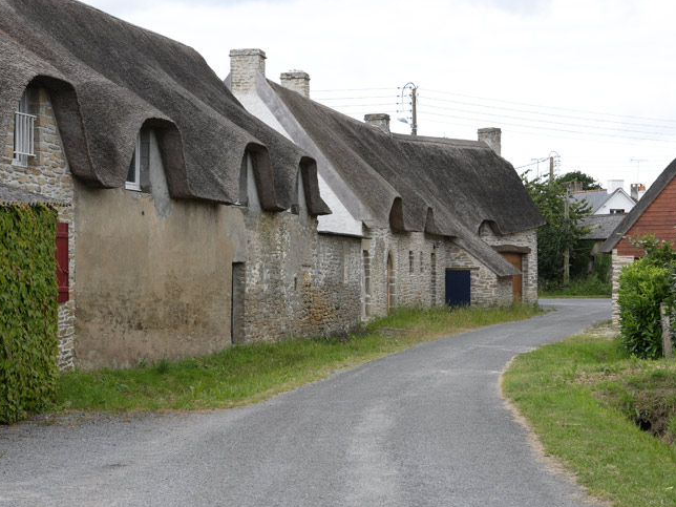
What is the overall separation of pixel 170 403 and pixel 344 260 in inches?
474

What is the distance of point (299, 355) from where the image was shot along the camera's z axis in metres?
17.9

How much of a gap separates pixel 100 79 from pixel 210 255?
14.4 feet

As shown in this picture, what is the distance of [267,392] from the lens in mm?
12930

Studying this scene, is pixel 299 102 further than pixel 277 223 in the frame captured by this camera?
Yes

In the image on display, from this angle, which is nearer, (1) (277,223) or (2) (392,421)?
(2) (392,421)

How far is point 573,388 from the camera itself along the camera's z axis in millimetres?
12305

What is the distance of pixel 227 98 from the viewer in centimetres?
2123

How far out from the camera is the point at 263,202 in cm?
1871

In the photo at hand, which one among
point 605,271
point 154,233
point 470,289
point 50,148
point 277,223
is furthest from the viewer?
point 605,271

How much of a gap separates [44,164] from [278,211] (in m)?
7.50

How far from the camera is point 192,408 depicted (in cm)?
1147

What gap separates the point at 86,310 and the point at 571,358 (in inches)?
364

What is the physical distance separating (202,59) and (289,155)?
464 centimetres

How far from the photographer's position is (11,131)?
466 inches

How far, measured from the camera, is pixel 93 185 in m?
13.3

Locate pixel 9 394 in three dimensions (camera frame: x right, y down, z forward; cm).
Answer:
(-359, 154, 972)

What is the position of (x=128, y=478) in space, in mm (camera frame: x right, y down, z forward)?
(-1755, 1883, 7422)

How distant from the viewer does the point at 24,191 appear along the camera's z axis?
10.8 metres

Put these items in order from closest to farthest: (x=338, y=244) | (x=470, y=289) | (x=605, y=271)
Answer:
1. (x=338, y=244)
2. (x=470, y=289)
3. (x=605, y=271)

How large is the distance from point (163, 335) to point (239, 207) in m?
3.65

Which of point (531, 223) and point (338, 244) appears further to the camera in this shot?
point (531, 223)

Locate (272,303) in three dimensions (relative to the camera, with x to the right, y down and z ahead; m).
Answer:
(-1.45, 1.11, 19.47)
